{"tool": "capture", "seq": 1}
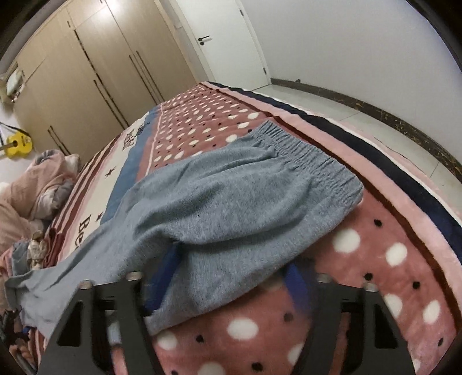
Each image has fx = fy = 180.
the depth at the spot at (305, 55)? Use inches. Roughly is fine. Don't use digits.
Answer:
forty-nine inches
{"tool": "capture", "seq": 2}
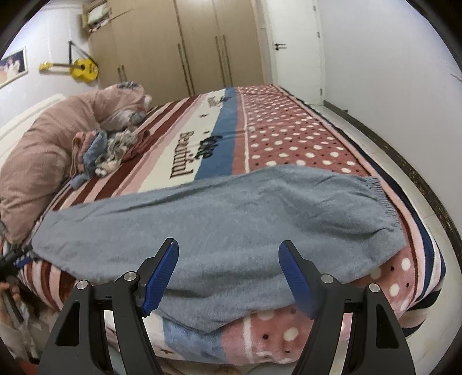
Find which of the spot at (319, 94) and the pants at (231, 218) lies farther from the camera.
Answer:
the spot at (319, 94)
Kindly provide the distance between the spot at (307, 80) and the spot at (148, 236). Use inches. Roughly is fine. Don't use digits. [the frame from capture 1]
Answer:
eighty-four inches
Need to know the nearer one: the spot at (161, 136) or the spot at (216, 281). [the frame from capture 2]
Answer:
the spot at (216, 281)
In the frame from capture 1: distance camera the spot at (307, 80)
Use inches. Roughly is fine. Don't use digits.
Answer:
sixty inches
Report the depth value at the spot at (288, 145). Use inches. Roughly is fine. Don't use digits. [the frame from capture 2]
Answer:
fifteen inches
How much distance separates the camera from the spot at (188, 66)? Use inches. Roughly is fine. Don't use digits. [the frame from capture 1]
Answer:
fifty-five inches
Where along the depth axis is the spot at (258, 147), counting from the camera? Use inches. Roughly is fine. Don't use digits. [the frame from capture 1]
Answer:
seven inches
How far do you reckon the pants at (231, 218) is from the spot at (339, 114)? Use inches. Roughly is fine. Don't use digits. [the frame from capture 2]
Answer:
one hundred two inches
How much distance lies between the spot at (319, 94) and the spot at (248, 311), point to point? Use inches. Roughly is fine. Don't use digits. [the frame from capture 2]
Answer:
one hundred twenty-three inches
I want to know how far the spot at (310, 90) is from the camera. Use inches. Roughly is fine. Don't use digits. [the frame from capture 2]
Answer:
eighty-eight inches
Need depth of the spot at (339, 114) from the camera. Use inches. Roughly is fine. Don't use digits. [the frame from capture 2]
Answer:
seventy-six inches
